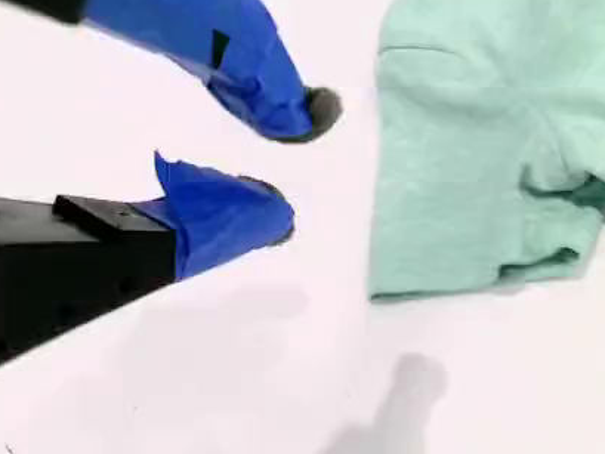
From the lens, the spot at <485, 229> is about 6 in away.
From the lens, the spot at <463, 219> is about 7 in away.
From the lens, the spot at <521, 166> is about 6 in away.
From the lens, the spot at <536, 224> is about 6 in away.
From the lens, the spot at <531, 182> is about 6 in away.
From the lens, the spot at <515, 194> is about 6 in away.
